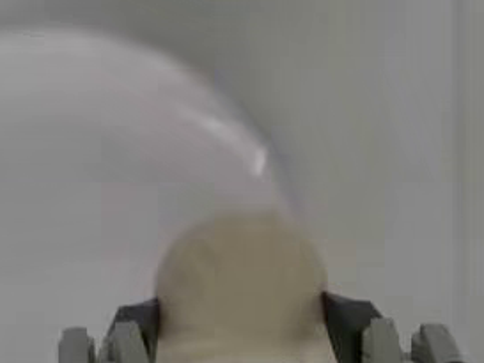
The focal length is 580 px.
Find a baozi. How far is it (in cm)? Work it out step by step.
Location: (242, 285)
Edge pixels: (155, 290), (326, 287)
Size in pixels = √((326 − 155)² + (290 − 287)²) = 171 px
Actual size ≈ 6.8 cm
Depth = focal length × actual size / size in pixels = 580 × 6.8 / 171 = 23.1 cm
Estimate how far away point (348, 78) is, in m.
0.431
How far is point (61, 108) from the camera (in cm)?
36.4
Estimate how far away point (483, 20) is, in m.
0.456
